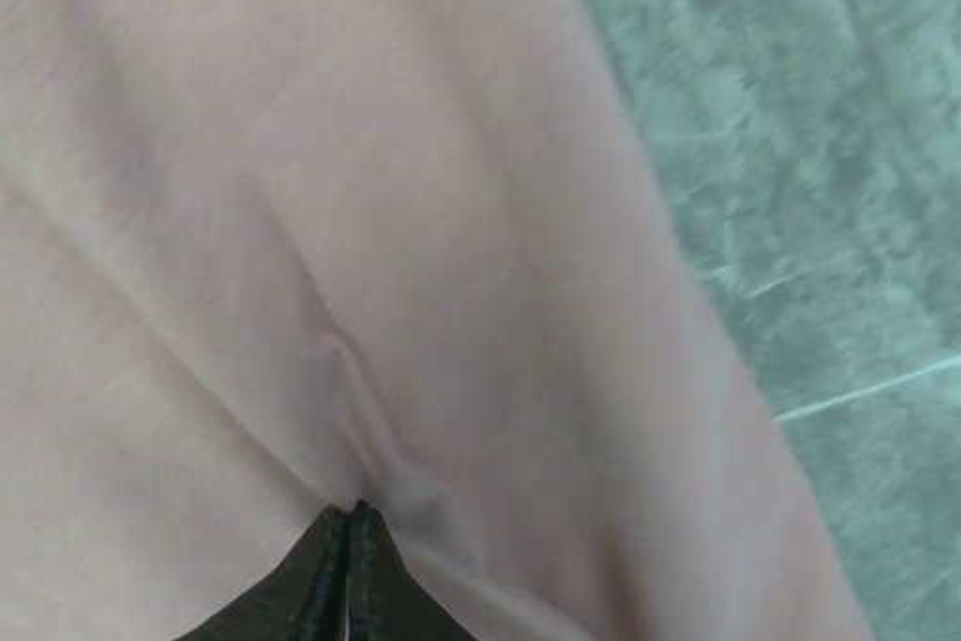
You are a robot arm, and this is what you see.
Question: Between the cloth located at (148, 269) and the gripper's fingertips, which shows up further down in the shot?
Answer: the gripper's fingertips

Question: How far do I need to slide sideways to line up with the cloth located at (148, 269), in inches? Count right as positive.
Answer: -1.3

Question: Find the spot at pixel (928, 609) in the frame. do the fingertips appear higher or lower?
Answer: higher

